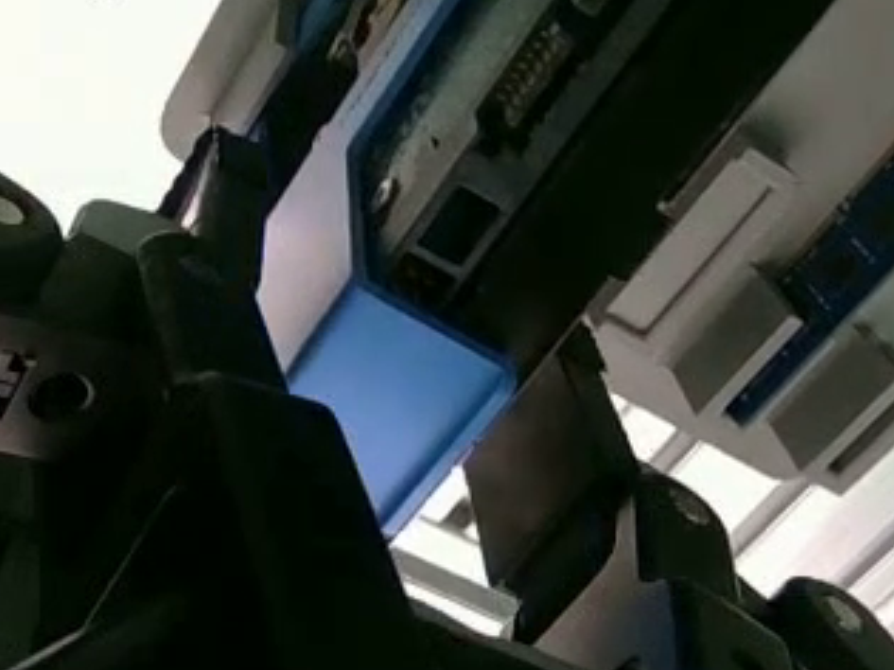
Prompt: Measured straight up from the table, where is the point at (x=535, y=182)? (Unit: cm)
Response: 15.6cm.

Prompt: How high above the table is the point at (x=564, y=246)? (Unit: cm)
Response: 15.6cm.

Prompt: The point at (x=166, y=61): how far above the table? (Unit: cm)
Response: 0.0cm.

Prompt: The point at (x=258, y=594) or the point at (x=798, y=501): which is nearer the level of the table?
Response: The point at (x=798, y=501).

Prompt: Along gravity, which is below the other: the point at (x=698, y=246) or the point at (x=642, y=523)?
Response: The point at (x=698, y=246).

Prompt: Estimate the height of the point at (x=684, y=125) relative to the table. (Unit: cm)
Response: 15.7cm.

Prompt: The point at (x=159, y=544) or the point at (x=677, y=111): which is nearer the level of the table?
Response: The point at (x=677, y=111).

